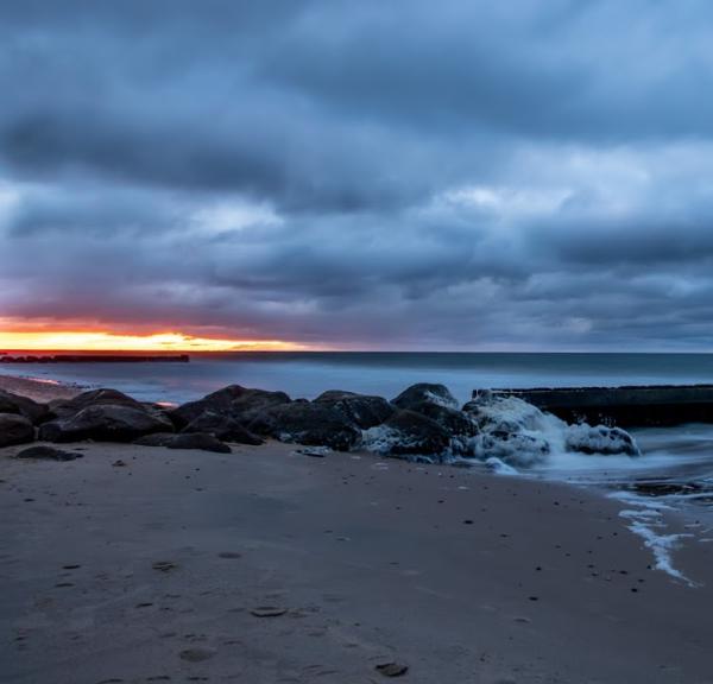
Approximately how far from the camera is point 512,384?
164 ft

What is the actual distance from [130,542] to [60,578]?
928 mm

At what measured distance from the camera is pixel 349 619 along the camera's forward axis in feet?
12.6

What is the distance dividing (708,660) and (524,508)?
14.6ft

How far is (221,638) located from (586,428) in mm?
13447

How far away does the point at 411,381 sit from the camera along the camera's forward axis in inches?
2056

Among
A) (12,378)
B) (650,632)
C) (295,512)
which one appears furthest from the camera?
(12,378)

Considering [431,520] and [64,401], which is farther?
[64,401]

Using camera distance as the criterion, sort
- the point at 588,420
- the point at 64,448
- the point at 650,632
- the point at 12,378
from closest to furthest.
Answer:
the point at 650,632 → the point at 64,448 → the point at 588,420 → the point at 12,378

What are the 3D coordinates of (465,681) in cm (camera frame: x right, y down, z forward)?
(48, 151, 314)

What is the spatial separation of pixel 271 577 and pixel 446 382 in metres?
48.7

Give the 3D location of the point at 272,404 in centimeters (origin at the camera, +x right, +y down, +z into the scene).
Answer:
(-205, 153, 1728)

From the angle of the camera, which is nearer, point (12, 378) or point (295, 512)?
point (295, 512)

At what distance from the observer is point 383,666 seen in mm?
3225

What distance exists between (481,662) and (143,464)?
664cm

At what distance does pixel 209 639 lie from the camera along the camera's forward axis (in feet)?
11.2

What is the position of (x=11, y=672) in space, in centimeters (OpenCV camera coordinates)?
(-149, 143, 305)

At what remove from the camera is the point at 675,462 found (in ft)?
48.5

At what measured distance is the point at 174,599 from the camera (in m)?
3.97

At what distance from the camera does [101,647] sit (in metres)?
3.30

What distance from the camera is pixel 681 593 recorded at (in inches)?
203

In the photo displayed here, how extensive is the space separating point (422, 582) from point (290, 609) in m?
1.18

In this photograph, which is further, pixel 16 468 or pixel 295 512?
pixel 16 468
